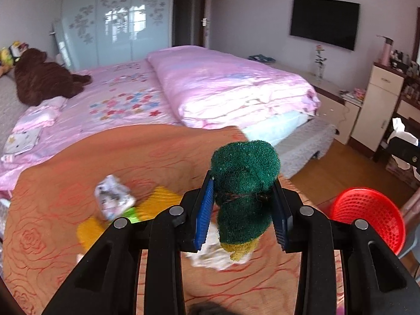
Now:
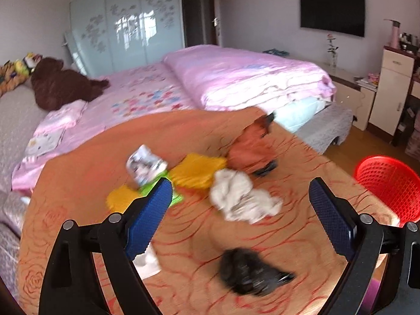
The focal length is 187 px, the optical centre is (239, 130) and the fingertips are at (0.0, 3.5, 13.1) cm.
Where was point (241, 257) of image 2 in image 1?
out of view
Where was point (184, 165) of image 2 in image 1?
[153, 203]
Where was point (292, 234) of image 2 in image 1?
[261, 281]
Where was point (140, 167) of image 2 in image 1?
[108, 199]
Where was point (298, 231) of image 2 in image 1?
[267, 278]
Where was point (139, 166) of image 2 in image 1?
[107, 198]
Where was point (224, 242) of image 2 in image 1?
[191, 287]
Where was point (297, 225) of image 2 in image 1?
[267, 272]
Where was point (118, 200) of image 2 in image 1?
[86, 234]
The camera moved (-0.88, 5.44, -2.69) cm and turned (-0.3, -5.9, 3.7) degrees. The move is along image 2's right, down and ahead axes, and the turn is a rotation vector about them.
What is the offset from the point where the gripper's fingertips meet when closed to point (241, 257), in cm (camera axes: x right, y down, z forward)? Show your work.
Match in image 1: out of view, so can't triangulate
Estimated depth ≈ 13.3 cm
Right of the camera ≈ 0.2 cm
Down from the camera ≈ 10.8 cm
From the fingertips = (right, down, depth) - fingertips = (0.2, 10.8, 13.3) - (0.0, 3.5, 13.1) = (0.2, 7.3, 0.2) cm
Would closing now pinch that exact spot? no
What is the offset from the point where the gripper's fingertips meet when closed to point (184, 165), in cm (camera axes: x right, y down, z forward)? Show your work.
Match in image 1: (153, 203)
Lens distortion: too large to triangulate
Estimated depth ≈ 27.1 cm
Right of the camera ≈ -8.3 cm
Down from the camera ≈ 5.2 cm
From the fingertips = (right, down, depth) - fingertips = (-8.3, 5.2, 27.1) - (0.0, 3.5, 13.1) = (-8.3, 1.7, 14.0) cm
Would closing now pinch that exact spot? no
